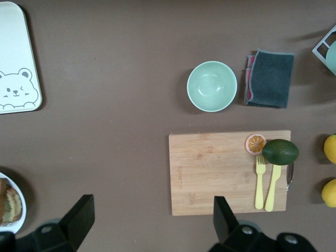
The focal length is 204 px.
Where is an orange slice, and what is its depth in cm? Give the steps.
Location: (256, 144)
Opposite edges: (250, 153), (259, 134)
Apparent span = √((259 − 250)² + (153 − 134)²) = 21 px
Actual span ≈ 5.8 cm
Depth = focal length × actual span ÷ apparent span = 204 × 5.8 ÷ 21 = 56.3 cm
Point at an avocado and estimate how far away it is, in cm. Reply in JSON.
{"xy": [280, 151], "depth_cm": 49.3}
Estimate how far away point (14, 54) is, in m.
0.523
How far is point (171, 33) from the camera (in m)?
0.518
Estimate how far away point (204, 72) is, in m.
0.508
